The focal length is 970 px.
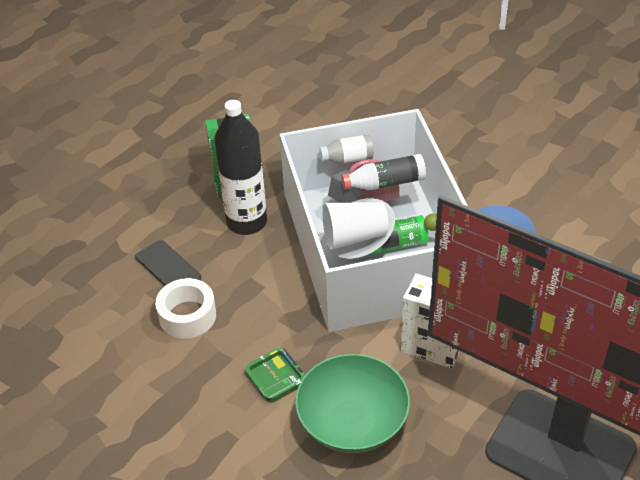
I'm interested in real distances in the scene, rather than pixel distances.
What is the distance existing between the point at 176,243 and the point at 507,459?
2.682 ft

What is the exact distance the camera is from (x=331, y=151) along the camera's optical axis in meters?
2.01

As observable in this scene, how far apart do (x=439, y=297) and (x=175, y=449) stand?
533mm

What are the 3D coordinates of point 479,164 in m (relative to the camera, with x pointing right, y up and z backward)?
(0.357, 0.169, -2.180)

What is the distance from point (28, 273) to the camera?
1993mm

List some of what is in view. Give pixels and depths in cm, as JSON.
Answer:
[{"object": "tray", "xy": [274, 374], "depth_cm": 179.3}, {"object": "cup", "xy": [353, 222], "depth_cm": 185.3}]

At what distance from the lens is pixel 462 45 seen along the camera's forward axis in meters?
2.50

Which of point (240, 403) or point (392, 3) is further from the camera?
point (392, 3)

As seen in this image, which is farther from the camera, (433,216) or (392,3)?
(392,3)

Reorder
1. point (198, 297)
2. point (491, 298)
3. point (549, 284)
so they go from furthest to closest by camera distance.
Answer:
point (198, 297) > point (491, 298) > point (549, 284)

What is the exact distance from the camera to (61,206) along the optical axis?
2129 millimetres

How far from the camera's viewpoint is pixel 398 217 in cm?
206.8

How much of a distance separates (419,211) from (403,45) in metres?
0.61

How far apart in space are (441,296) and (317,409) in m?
0.33

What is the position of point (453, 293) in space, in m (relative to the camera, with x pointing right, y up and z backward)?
(0.213, -0.085, -1.554)

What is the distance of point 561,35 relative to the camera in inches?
99.03

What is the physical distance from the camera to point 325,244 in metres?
2.02

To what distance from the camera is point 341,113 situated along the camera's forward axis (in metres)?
2.32
